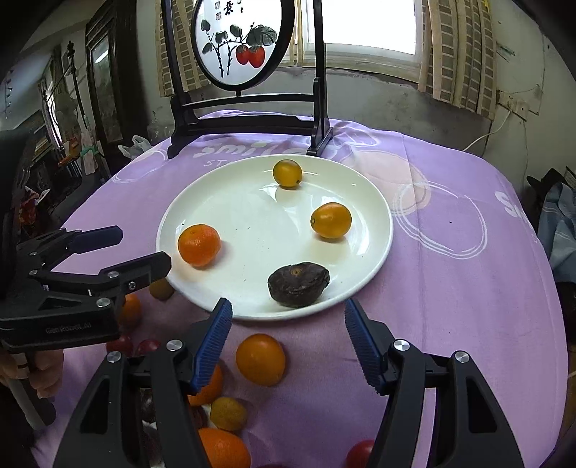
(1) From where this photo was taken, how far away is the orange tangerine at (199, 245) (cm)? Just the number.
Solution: 19.2
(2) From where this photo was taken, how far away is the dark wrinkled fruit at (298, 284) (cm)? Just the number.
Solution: 16.6
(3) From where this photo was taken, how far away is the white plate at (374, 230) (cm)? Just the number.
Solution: 21.7
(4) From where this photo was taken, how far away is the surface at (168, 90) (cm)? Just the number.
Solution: 78.4
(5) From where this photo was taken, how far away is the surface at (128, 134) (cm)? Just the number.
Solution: 106.9
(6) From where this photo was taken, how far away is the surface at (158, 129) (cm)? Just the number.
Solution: 116.8
